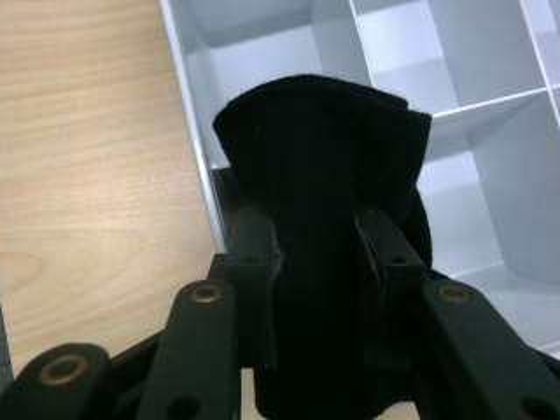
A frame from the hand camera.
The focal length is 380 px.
Would the spot at pixel (343, 331) be farther from the viewpoint than the spot at pixel (510, 21)? (Y/N) N.
What's the 3D distance the spot at pixel (343, 331) to the spot at pixel (466, 156)? 13.2 cm.
Determine the distance from the spot at pixel (142, 214) to the spot at pixel (202, 46). 8.4 cm.
Distance between the spot at pixel (172, 114) and the spot at pixel (433, 308) please 15.5 cm.
